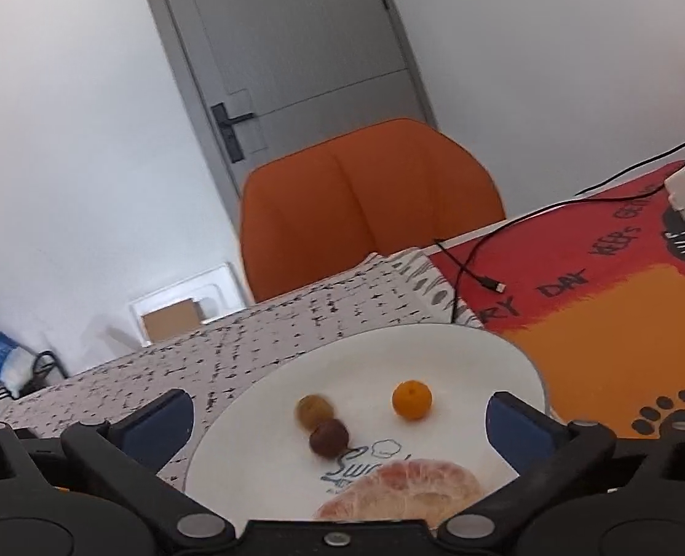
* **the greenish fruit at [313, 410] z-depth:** 28.5cm
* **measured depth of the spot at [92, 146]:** 156.8cm
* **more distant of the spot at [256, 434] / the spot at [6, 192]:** the spot at [6, 192]
